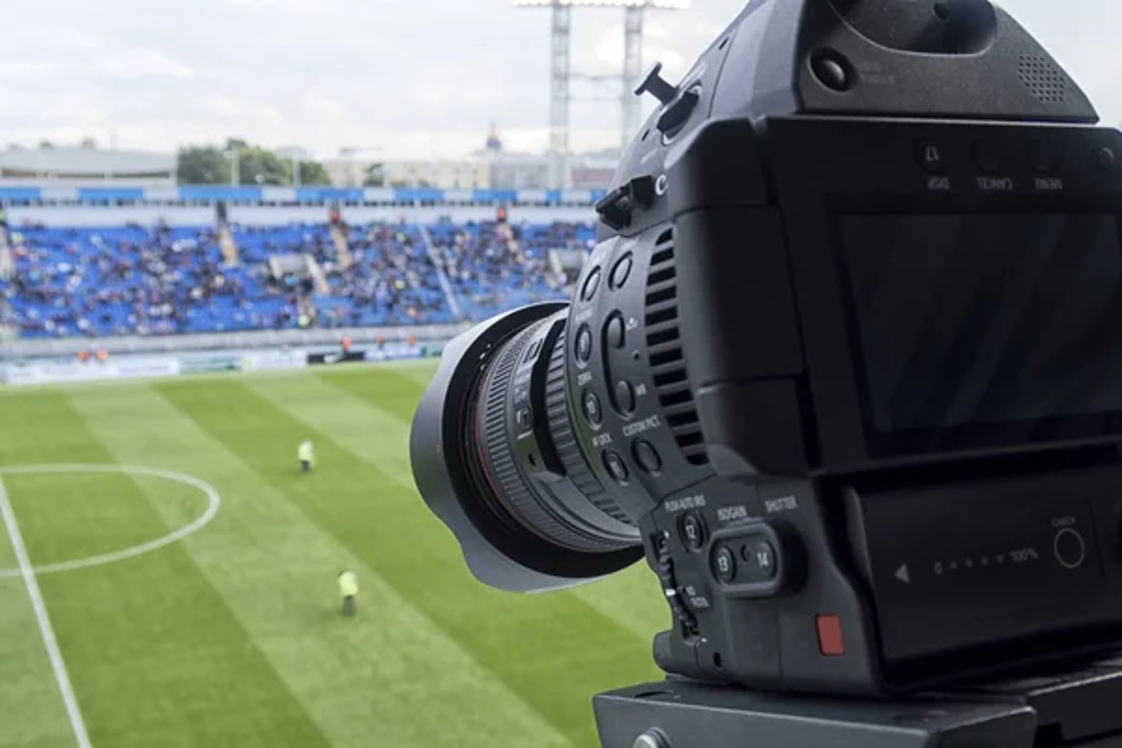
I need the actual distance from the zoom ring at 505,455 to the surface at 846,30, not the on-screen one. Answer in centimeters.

23.9 cm.

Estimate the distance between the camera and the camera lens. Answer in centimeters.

71.5 cm.

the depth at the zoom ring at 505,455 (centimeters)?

72.8 cm.

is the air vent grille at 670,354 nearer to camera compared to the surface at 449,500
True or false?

True.

